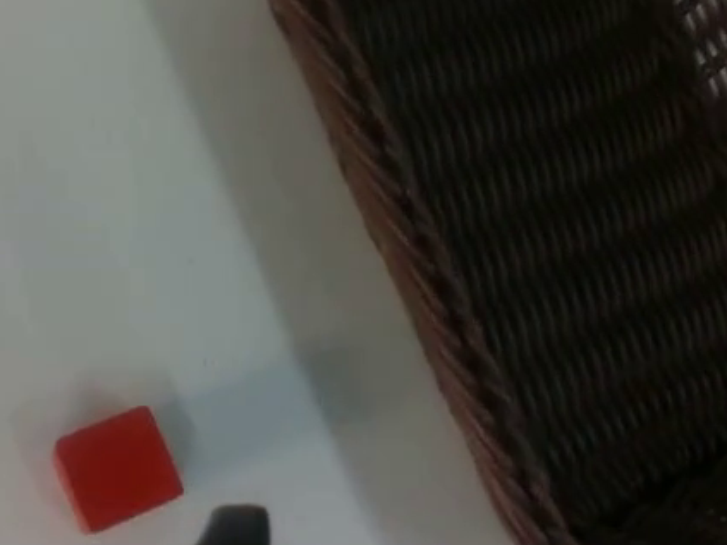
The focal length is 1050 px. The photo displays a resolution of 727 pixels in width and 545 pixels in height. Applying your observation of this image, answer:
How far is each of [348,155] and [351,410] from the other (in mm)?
89

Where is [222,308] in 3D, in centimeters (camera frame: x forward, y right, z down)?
(34.9, -4.7, 1.2)

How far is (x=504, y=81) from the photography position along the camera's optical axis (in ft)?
1.30

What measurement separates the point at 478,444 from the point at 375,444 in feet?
0.19

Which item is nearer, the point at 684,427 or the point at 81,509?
the point at 81,509

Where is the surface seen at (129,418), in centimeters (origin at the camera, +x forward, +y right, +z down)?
(30.2, -6.8, 4.2)

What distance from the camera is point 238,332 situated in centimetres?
34.8

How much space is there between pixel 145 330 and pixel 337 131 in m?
0.09

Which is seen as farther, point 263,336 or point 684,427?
point 684,427

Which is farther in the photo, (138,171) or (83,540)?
(138,171)

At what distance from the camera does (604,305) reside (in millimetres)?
381

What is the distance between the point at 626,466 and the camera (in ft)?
1.21

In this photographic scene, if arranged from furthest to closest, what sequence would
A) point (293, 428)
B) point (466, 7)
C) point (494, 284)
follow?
point (466, 7) > point (494, 284) > point (293, 428)

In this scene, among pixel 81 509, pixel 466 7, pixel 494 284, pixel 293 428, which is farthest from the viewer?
pixel 466 7

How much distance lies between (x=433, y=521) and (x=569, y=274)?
10.0 centimetres

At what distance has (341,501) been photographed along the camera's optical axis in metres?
0.34

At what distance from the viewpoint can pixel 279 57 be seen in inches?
14.99

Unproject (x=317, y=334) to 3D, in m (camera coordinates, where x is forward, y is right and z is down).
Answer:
(0.356, -0.016, 0.021)

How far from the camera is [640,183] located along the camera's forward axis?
399mm

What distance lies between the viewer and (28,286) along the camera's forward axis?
33.1 cm

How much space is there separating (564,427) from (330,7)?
6.36 inches

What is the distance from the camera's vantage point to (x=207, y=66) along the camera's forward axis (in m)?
0.37

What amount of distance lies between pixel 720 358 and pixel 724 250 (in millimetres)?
42
